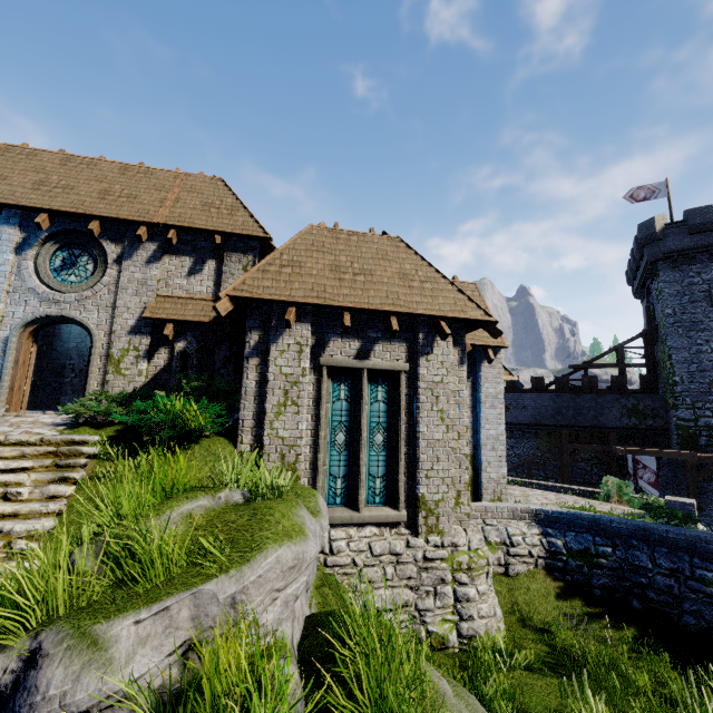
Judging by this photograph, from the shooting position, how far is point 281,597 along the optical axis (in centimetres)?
392

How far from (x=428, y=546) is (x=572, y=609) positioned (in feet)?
14.2

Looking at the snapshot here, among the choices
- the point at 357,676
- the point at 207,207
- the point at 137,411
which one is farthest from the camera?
the point at 207,207

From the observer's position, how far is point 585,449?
86.5ft

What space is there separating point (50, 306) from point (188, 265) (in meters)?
4.00

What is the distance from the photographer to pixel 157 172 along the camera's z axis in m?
13.2

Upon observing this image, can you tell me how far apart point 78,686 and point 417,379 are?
25.8ft

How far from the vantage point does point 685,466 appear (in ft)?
77.4

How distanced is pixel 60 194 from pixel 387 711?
14.8 meters

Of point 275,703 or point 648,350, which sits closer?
point 275,703

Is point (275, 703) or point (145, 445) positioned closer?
point (275, 703)

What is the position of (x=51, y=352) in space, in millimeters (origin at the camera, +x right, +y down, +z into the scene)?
(-12981, -166, 15188)

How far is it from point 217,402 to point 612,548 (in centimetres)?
1150

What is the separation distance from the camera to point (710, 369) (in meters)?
24.4

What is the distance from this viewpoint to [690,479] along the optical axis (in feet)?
72.2

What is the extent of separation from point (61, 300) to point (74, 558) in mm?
9720

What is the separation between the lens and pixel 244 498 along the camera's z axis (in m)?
5.43

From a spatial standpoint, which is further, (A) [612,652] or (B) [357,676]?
(A) [612,652]

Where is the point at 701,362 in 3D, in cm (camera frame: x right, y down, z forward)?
(2389, 42, 2470)

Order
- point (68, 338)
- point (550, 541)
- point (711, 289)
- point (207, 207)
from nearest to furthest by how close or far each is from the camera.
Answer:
point (550, 541) < point (207, 207) < point (68, 338) < point (711, 289)

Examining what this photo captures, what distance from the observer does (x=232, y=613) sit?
3.20 m

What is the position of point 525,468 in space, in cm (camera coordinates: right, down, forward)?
(1470, 975, 3105)

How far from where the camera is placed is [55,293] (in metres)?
10.5
